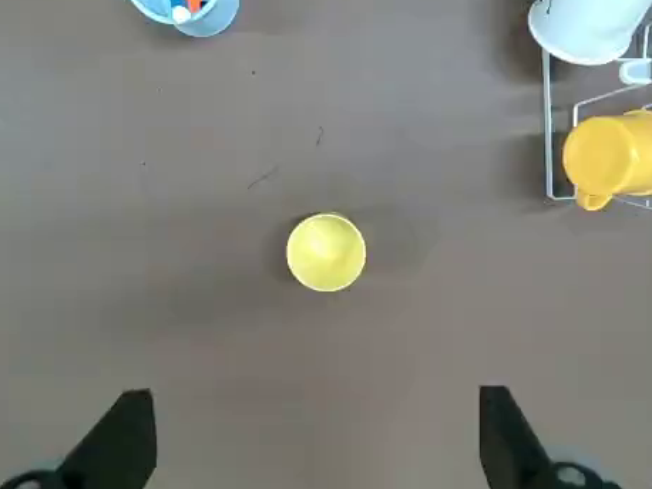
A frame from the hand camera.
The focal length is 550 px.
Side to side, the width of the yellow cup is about 8.4cm.
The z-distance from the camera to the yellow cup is 59.5cm.
